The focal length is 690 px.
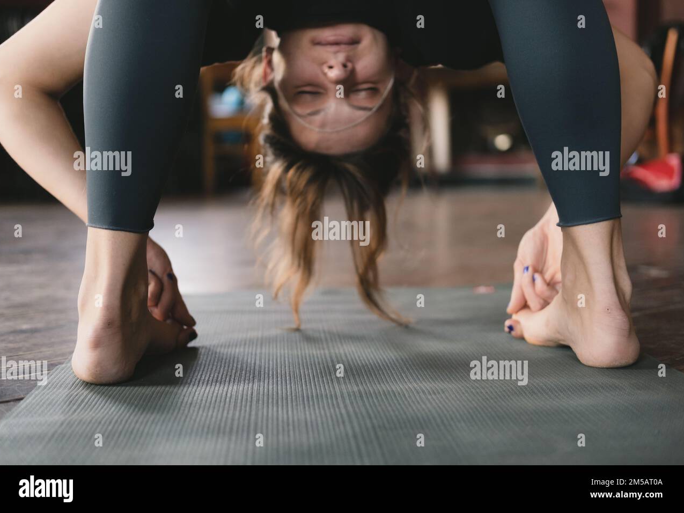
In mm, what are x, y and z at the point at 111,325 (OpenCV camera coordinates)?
(-237, 71, 709)

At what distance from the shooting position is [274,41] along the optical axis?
1.02 meters

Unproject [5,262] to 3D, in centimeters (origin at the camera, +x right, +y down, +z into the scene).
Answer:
(-89, 2, 181)

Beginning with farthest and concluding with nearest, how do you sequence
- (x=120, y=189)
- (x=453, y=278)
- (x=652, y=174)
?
1. (x=652, y=174)
2. (x=453, y=278)
3. (x=120, y=189)

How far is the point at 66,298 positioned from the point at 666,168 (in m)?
3.15

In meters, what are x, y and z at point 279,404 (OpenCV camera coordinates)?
(-0.06, 0.14, 0.66)

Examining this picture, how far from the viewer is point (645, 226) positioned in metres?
2.49

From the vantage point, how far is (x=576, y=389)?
691 mm

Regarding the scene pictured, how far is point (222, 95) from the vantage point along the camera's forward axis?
6131 mm

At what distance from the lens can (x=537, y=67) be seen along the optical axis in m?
0.73

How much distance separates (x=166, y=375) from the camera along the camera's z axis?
2.51 feet

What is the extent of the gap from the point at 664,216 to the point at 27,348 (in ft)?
8.67

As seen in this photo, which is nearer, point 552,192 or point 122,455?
point 122,455

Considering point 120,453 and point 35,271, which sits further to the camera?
point 35,271

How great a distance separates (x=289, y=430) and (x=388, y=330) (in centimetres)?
45

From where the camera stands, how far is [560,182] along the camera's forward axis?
74 cm

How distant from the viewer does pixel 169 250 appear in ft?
7.12

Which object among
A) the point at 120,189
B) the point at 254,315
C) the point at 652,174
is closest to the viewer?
the point at 120,189

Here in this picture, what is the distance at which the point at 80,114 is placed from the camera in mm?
4579

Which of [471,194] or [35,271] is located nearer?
[35,271]

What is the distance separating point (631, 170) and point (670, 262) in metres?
2.31

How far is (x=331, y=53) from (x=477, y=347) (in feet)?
1.39

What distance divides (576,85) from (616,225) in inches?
6.1
